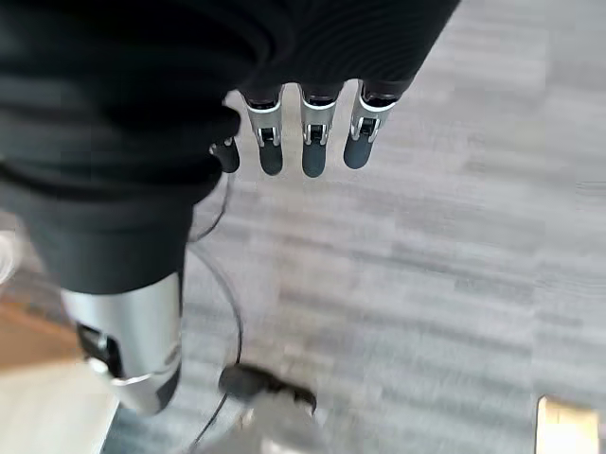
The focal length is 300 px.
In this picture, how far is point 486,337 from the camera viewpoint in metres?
0.552

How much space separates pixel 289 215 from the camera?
636 mm

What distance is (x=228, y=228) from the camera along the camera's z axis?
0.648 metres

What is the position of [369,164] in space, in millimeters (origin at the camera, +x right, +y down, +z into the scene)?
(174, -167, 638)

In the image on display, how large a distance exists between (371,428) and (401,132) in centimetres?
59.3

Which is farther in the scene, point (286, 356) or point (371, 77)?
point (286, 356)

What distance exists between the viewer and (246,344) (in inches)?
23.44

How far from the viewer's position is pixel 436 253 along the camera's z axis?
58.9 cm

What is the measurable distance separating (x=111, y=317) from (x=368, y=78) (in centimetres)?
9.4

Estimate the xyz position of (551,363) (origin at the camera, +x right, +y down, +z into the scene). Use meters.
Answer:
(0.476, 0.221, 0.535)

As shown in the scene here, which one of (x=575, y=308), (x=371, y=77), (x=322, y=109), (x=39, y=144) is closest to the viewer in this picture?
(x=39, y=144)

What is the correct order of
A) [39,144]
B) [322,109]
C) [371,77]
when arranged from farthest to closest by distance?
[322,109]
[371,77]
[39,144]

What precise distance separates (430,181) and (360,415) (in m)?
0.480

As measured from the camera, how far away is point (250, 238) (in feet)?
2.088

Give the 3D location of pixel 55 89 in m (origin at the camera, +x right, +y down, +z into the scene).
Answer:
(-0.034, -0.022, 0.043)

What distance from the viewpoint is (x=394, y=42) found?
75 mm

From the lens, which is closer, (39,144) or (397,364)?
(39,144)

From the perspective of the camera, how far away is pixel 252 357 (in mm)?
589

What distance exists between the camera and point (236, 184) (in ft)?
2.187

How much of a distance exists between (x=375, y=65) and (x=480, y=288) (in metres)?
0.608

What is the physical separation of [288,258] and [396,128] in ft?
1.208

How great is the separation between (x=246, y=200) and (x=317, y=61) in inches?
23.13

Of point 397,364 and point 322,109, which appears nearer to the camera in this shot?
point 322,109
